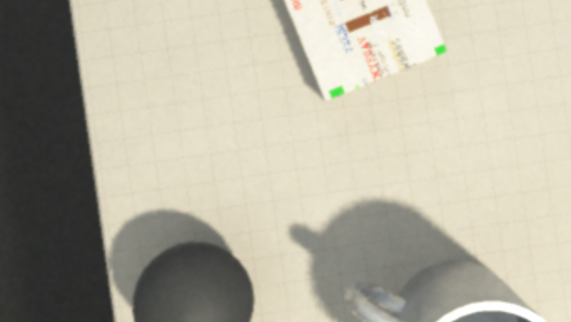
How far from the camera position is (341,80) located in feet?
1.40

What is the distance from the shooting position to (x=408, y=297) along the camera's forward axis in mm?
433

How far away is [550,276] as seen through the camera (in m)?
0.46

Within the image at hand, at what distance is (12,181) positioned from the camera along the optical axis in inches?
51.42

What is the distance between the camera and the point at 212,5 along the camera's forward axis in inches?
17.98

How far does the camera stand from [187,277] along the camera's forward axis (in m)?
0.41

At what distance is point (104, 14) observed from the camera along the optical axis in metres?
0.46

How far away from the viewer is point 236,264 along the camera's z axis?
0.43 meters
